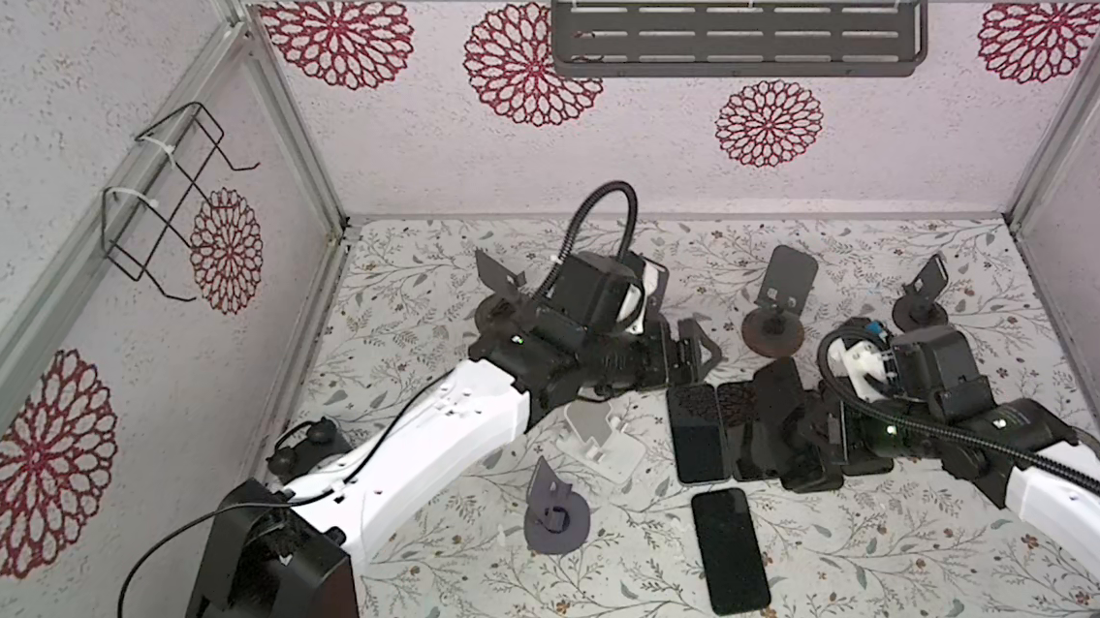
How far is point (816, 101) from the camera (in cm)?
111.9
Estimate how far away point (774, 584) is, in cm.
85.5
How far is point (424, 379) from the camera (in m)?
1.040
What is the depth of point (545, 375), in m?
0.574
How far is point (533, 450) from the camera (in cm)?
96.9
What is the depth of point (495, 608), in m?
0.837
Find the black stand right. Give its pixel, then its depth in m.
(933, 275), 1.035 m
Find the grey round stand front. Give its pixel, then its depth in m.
(557, 517), 0.849 m
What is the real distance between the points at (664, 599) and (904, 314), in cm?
56.6
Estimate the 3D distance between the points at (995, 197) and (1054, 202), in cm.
9.1
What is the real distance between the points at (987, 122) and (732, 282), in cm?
47.7
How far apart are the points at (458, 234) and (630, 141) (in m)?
0.332
